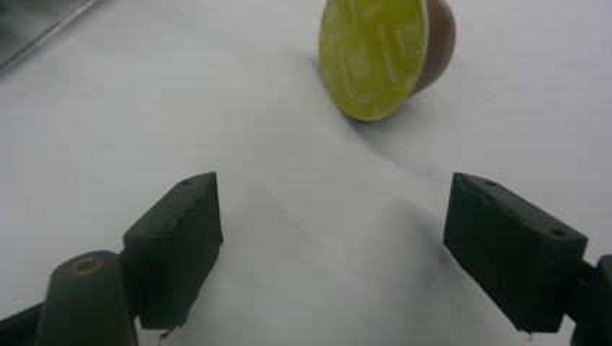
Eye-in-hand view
I need to know: is the point at <592, 273> nearer the camera than the point at <401, 280> is? Write 1 for yes and 0 for no.
1
Distance of the point at <425, 129> from the lens? [millimeters]
Approx. 132 mm
What's the camera depth reading for the point at <248, 157>? [millimeters]
Approx. 121 mm
Who's closer to the camera, the point at <225, 172> or the point at <524, 232>?
The point at <524, 232>
In three-dimensional space, how far apart are the point at <524, 232> and the point at <425, 129>? [millimeters]
Approx. 74 mm
For this image, determine the depth of the point at <331, 235>. [millimeters]
Approx. 110 mm
what is distance between the point at <331, 235> and the point at <401, 280>
[millimeters]
Approx. 28 mm
